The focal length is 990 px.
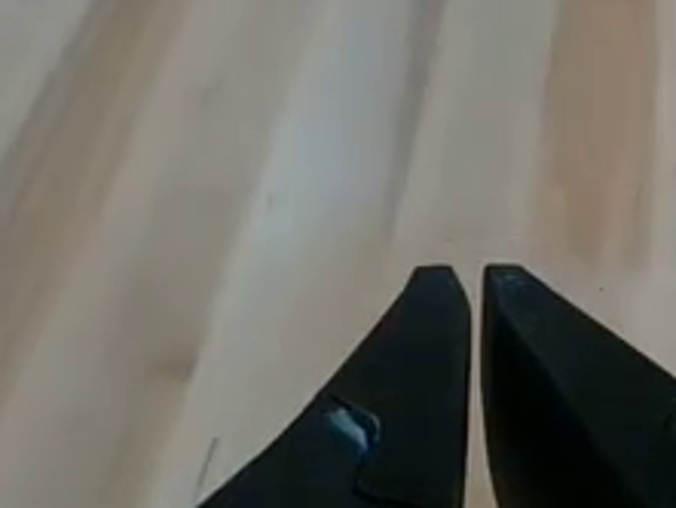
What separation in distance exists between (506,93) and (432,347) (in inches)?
11.43

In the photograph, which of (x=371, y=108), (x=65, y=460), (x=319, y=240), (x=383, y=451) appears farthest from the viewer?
(x=371, y=108)

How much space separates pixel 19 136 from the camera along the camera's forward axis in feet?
1.040

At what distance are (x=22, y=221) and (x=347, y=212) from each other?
9.9 cm

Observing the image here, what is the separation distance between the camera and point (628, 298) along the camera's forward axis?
12.77 inches

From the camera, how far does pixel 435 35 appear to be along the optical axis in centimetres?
37.2

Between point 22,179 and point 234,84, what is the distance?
7.7cm

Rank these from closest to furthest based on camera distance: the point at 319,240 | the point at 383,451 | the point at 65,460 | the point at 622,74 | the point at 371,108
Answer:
the point at 383,451
the point at 65,460
the point at 319,240
the point at 371,108
the point at 622,74

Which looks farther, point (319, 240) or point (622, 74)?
point (622, 74)

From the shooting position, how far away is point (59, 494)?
0.264 m

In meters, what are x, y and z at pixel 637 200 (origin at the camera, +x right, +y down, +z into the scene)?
(0.106, -0.019, 0.346)

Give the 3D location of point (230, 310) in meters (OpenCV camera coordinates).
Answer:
(-0.031, 0.016, 0.298)

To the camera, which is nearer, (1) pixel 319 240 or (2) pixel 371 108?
(1) pixel 319 240

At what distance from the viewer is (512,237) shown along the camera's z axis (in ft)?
1.079

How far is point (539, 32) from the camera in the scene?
38.3 centimetres

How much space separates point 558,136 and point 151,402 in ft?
0.565

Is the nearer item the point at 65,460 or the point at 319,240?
the point at 65,460

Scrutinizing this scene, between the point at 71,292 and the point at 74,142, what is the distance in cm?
5.4

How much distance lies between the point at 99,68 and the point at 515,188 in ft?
0.482

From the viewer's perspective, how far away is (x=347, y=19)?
0.368m

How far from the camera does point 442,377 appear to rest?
0.262 feet

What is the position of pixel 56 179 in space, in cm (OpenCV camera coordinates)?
(-8.6, -2.4, 31.1)

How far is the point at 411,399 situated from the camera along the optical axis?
7.6 cm
